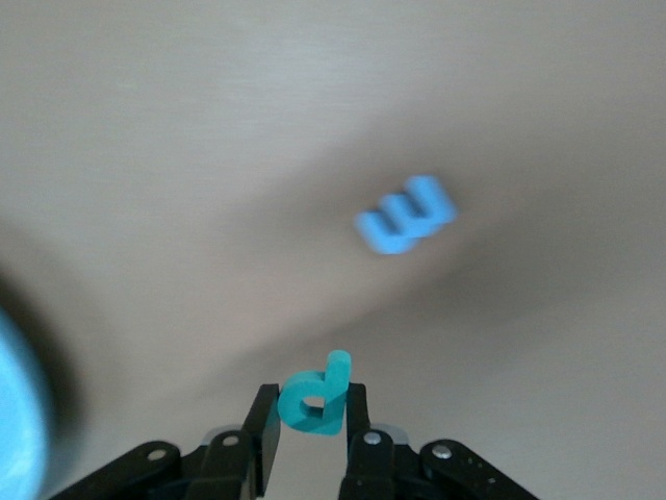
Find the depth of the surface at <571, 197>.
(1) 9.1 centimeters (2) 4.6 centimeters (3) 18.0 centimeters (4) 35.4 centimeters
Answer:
3
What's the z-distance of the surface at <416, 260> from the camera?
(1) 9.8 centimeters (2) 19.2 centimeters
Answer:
2
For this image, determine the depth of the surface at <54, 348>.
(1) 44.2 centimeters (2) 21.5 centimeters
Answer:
2
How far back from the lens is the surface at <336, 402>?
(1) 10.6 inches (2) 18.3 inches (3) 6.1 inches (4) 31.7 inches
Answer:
3
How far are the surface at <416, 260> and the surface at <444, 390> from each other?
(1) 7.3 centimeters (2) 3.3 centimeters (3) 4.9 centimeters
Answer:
1
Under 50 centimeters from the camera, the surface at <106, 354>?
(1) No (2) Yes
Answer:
2
